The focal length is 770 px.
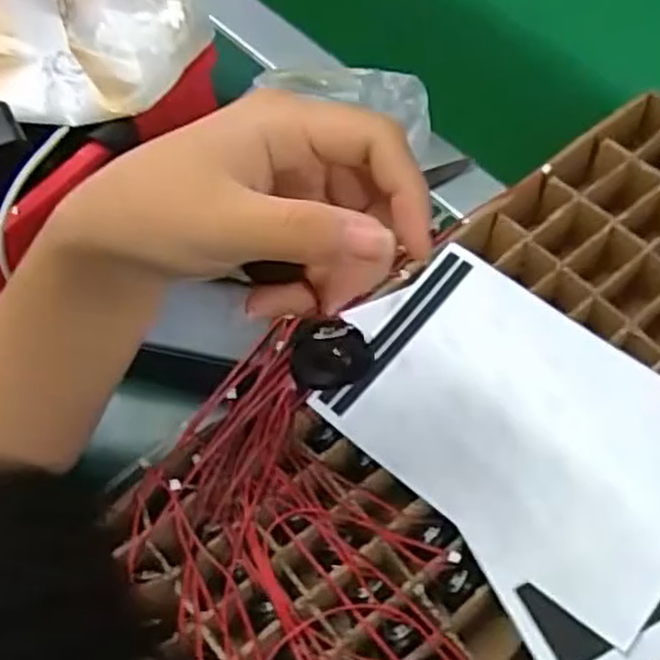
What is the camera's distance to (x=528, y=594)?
1.104 ft

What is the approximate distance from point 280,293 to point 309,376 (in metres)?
0.039

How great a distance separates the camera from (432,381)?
1.303ft

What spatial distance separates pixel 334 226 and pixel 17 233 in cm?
27.2

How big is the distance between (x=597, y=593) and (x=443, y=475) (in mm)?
85

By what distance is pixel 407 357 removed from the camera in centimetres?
40.2

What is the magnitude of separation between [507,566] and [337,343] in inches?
5.77

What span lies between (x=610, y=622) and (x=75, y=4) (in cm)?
41.4

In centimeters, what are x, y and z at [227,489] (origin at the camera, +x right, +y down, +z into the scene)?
(-5.0, 7.8, 37.6)

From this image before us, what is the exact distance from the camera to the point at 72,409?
1.084 feet

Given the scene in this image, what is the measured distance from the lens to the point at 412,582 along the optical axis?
34.7cm

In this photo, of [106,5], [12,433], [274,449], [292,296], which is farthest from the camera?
[106,5]

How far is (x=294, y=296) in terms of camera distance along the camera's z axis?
0.260m

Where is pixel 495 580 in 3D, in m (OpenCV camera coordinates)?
(0.074, 0.112, 0.342)

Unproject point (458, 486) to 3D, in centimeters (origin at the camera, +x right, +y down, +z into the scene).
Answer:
(6.2, 7.5, 36.8)

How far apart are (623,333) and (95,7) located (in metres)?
0.340

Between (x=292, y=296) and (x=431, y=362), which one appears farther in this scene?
(x=431, y=362)

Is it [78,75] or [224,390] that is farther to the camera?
[78,75]

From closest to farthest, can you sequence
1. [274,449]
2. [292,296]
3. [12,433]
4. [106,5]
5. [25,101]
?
[292,296]
[12,433]
[274,449]
[106,5]
[25,101]

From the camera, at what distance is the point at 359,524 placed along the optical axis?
0.361 meters

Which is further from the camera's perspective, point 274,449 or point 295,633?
point 274,449

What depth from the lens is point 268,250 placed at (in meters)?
0.227

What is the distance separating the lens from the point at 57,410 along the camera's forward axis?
33.1 centimetres
